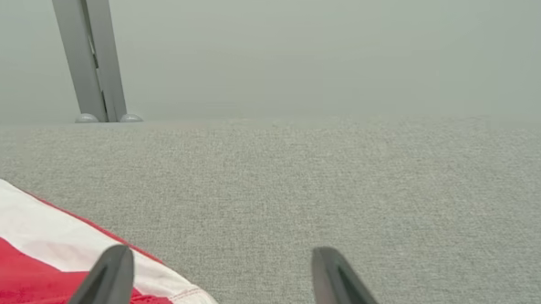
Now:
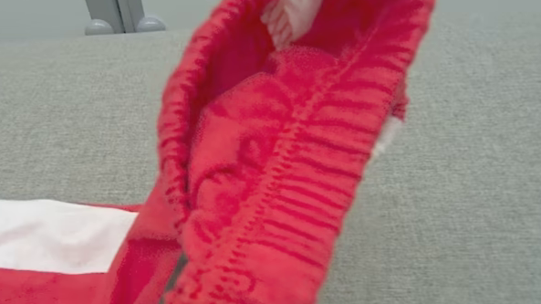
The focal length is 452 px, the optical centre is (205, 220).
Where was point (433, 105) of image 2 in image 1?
[340, 174]
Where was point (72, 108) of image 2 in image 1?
[70, 170]
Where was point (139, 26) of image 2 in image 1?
[121, 119]
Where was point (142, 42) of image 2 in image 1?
[126, 128]
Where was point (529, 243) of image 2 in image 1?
[399, 261]
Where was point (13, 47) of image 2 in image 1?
[21, 128]
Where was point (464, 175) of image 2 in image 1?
[357, 219]
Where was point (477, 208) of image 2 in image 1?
[364, 239]
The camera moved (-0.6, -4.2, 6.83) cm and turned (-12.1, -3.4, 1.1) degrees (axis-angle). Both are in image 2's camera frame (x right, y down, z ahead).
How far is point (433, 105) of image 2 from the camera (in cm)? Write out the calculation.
Same point in image 1: (340, 174)
Lens distortion: small
Without the rotation = (340, 174) rotated by (12.1, 3.4, -1.1) degrees = (375, 69)
Disparity in x = 375 − 433 = -58 px
Pixels from centre = 375 − 205 = 170 px
Depth = (focal length × move right − pixels from centre × move ahead) ÷ disparity = (452 × (-0.6) − 170 × 6.83) ÷ (-58) = (-271.2 − 1161.1) ÷ (-58) = -1432.3 ÷ (-58) = 24.7 cm
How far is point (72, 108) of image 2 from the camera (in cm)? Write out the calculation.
Same point in image 1: (70, 170)
Lens distortion: small
Without the rotation = (70, 170) rotated by (12.1, 3.4, -1.1) degrees = (91, 74)
Disparity in y = 74 − 108 = -34 px
Pixels from centre = 74 − 220 = -146 px
Depth = (focal length × move down − pixels from centre × move ahead) ÷ disparity = (452 × (-4.2) − (-146) × 6.83) ÷ (-34) = (-1898.4 − (-997.18)) ÷ (-34) = -901.22 ÷ (-34) = 26.5 cm
